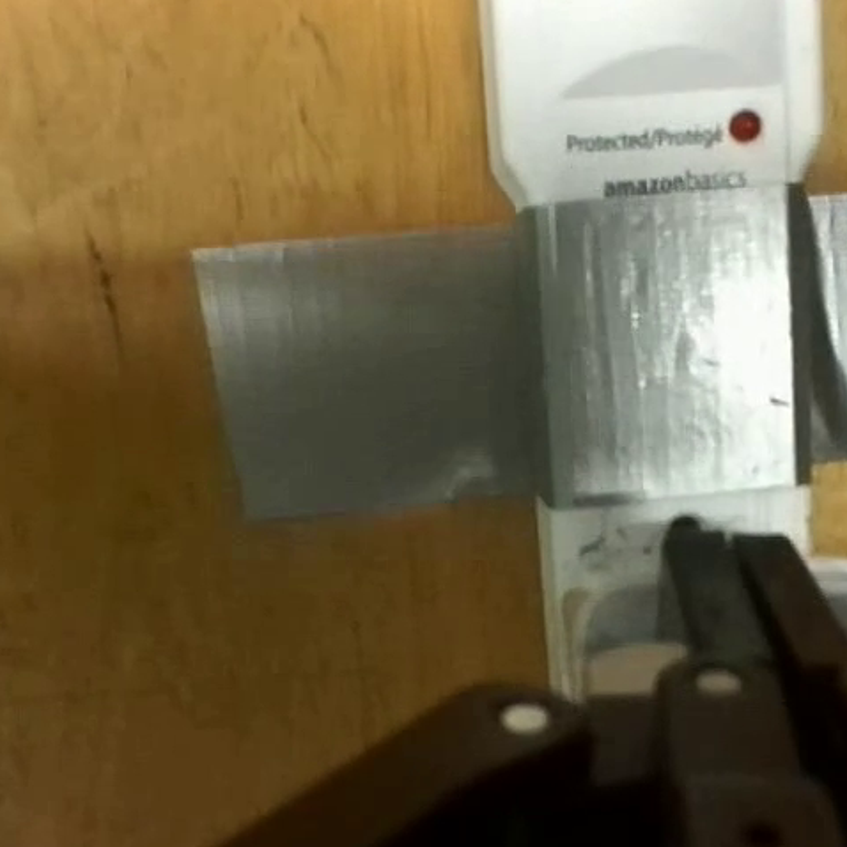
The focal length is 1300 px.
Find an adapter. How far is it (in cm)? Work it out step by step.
Location: (652, 31)
Edge pixels: (486, 73), (820, 63)
Size in the image = √((820 − 486)² + (73 − 63)²) = 334 px
True size ≈ 5.1 cm
Depth = focal length × true size / size in the image = 1300 × 5.1 / 334 = 19.9 cm
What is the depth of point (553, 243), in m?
0.20
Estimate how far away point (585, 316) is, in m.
0.20
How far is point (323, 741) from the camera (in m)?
0.24
